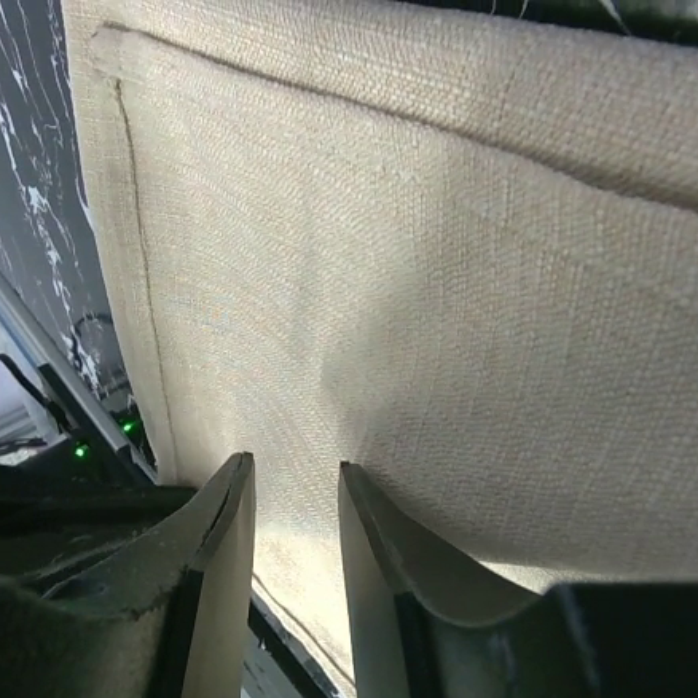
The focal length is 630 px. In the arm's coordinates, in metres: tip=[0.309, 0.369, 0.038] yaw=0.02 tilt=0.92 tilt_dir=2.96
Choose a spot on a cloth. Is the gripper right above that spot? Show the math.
Cloth: pixel (470, 255)
Spot straight below the gripper: (345, 438)
Offset right in the image: about 0.025 m
Offset up in the image: about 0.063 m
Image right, in the arm's axes = (cos(yaw), sin(yaw)) = (cos(0.02), sin(0.02)) = (1.000, 0.020)
Image up, in the arm's axes = (-sin(yaw), cos(yaw)) = (-0.020, 1.000)
Move = offset right * image right + offset up * image up = 0.025 * (1.000, 0.020) + 0.063 * (-0.020, 1.000) = (0.024, 0.064) m
New position = tip + move = (0.309, 0.369) + (0.024, 0.064) = (0.333, 0.433) m
Length of the move = sqrt(0.024^2 + 0.064^2) = 0.068 m
Lined up (within 0.02 m)? 0.068 >= 0.02, so no
